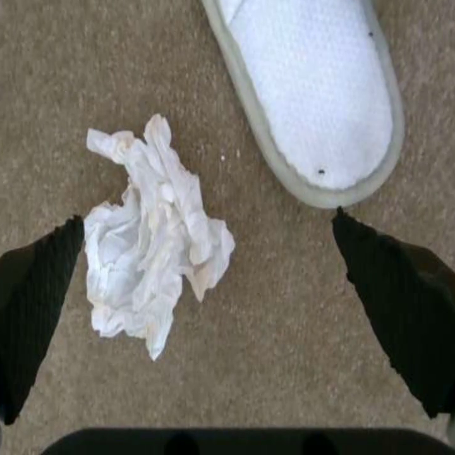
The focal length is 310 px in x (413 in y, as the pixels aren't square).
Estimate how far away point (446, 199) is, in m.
0.202
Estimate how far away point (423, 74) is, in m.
0.196
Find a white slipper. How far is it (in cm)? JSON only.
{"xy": [318, 94], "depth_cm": 17.6}
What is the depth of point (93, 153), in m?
0.193
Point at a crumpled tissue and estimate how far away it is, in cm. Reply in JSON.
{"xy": [153, 236], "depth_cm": 17.6}
